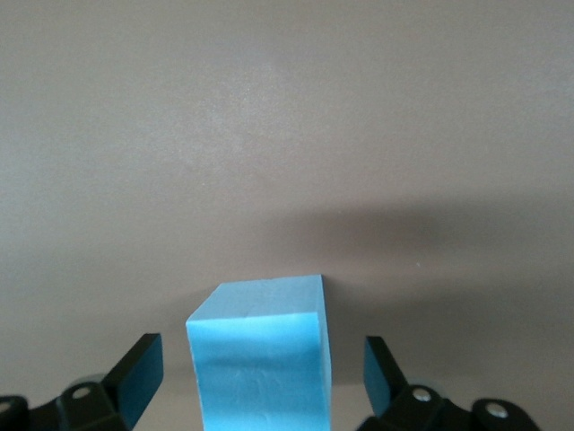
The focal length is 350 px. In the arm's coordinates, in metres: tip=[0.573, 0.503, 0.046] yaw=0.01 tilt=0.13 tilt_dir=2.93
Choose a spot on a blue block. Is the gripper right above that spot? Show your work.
Blue block: at (260, 360)
Going straight down, the gripper lands at: (266, 343)
Error right in the image ≈ 0.001 m
Error up in the image ≈ 0.001 m
Image right, in the arm's axes = (cos(yaw), sin(yaw)) = (cos(0.01), sin(0.01)) = (1.000, 0.010)
Image up, in the arm's axes = (-sin(yaw), cos(yaw)) = (-0.010, 1.000)
Move = error right × image right + error up × image up = 0.001 × (1.000, 0.010) + 0.001 × (-0.010, 1.000) = (0.001, 0.001) m
New position = tip + move = (0.573, 0.503) + (0.001, 0.001) = (0.574, 0.504) m
Length of the move = √(0.001² + 0.001²) = 0.001 m
Lined up (within 0.02 m)? 0.001 < 0.02, so yes
